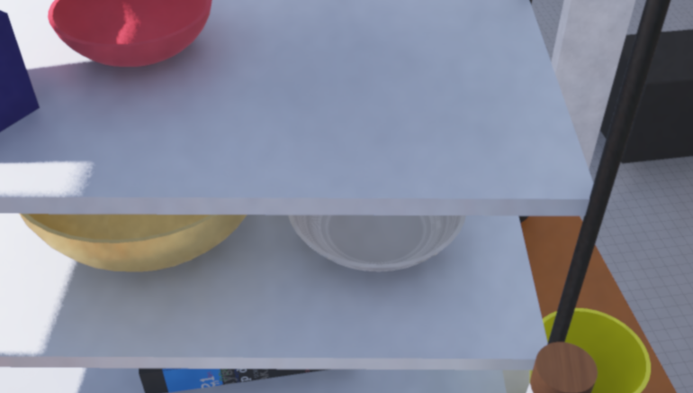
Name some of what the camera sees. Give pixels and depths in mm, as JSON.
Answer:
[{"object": "bowl", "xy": [130, 17], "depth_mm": 511}]

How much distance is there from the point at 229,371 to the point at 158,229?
136mm

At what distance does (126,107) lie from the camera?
445 mm

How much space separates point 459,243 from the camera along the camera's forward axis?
551mm

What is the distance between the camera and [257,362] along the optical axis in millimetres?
482

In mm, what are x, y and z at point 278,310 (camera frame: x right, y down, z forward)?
(-45, 76, 507)

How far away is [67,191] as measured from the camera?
15.37 inches

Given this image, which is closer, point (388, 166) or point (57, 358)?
point (388, 166)

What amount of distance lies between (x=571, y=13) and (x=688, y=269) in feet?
2.46

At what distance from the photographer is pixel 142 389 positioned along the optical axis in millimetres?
620

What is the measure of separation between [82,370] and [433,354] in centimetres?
31.9

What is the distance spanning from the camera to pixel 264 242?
55.3 centimetres

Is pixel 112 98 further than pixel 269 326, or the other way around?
pixel 269 326

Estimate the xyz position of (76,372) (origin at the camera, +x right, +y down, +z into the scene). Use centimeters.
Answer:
(-22.5, 14.6, 63.3)

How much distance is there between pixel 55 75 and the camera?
47.0cm

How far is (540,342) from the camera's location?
487mm

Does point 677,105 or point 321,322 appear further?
point 677,105

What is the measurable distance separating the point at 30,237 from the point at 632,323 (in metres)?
0.51
